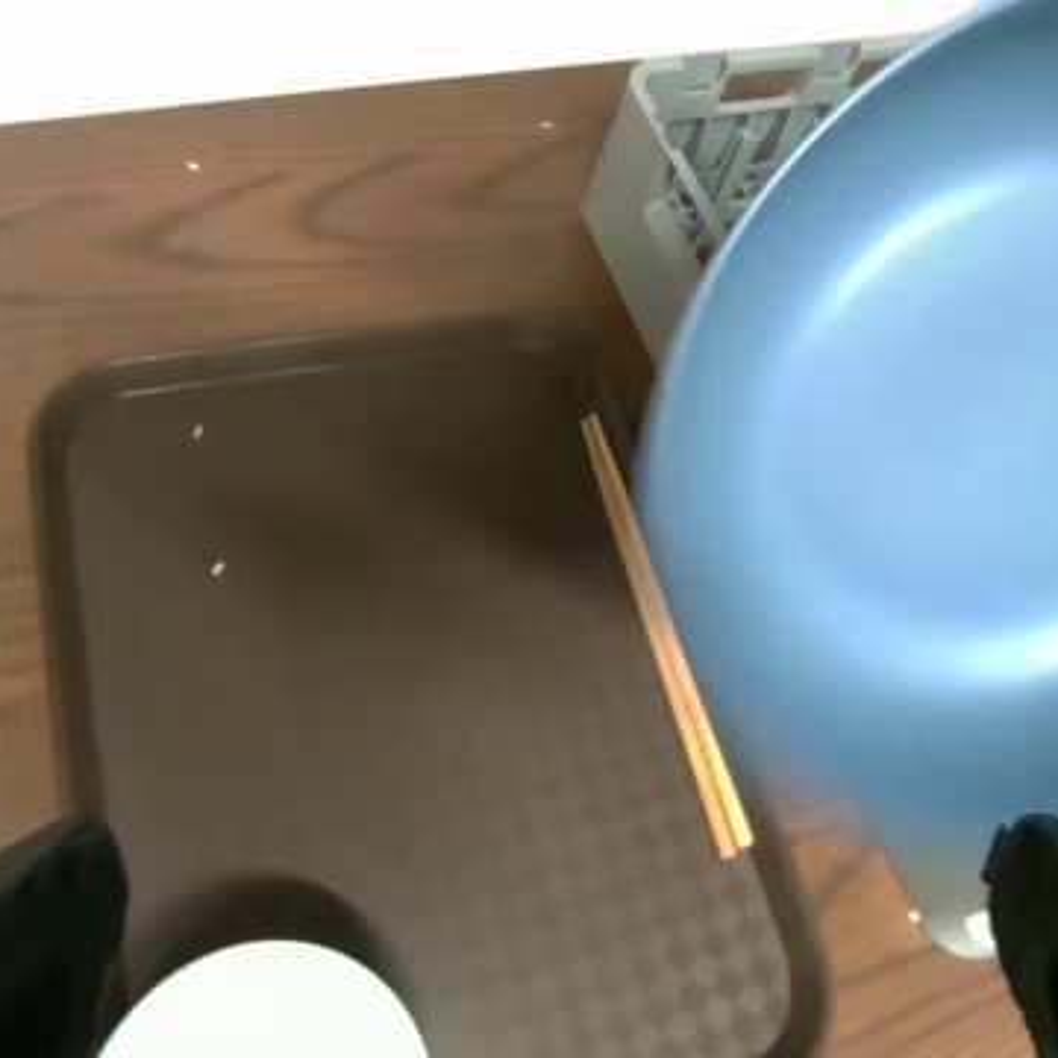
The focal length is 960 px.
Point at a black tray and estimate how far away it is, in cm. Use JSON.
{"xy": [368, 721], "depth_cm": 44.2}
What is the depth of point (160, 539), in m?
0.459
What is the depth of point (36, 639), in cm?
42.8
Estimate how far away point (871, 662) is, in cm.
23.9
